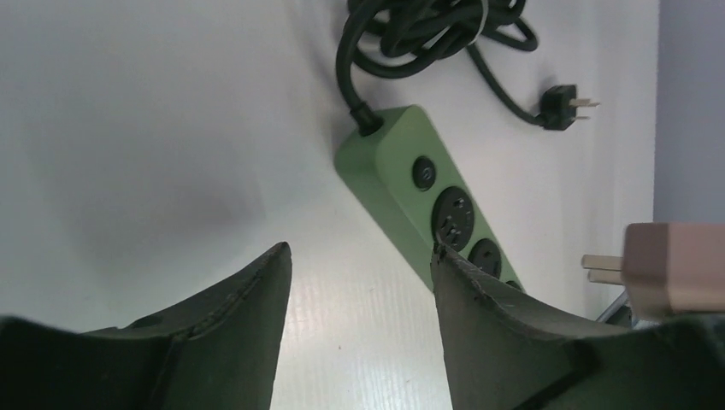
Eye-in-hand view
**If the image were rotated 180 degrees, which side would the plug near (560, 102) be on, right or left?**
Left.

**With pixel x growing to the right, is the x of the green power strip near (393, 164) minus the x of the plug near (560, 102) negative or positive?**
Negative.

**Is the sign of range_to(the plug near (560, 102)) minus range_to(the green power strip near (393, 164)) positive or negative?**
Positive.

